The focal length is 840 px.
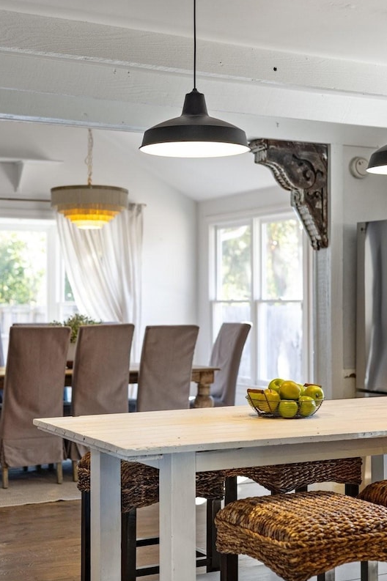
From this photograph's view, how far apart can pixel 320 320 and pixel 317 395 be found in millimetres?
3182

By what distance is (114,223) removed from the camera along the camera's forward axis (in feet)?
28.7

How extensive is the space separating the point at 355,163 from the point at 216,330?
335cm

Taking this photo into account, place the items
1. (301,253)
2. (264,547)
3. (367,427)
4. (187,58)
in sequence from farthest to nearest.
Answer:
(301,253), (187,58), (367,427), (264,547)

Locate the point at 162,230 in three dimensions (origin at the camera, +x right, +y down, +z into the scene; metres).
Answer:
(-0.34, -0.65, 9.07)

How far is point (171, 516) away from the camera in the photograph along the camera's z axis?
2484 mm

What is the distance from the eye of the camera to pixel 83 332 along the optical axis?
218 inches

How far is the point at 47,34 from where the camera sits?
153 inches

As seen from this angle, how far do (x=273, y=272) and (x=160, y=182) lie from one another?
1723 millimetres

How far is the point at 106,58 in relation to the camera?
4070 mm

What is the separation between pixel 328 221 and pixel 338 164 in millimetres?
421

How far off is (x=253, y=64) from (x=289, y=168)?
5.50 ft

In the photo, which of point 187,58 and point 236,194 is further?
point 236,194

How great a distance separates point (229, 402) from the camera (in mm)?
6591

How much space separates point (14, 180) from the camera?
8.30 metres

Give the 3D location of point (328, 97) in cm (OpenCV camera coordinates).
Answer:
(90, -128, 561)

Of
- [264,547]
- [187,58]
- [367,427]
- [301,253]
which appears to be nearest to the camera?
[264,547]

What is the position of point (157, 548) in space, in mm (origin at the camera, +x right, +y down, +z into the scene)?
(-173, 1253, 4111)

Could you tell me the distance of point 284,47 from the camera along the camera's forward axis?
4.40 meters

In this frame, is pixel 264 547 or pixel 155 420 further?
pixel 155 420

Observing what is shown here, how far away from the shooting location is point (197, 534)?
13.9ft

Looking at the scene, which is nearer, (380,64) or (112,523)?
(112,523)

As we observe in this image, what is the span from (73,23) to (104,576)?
97.7 inches
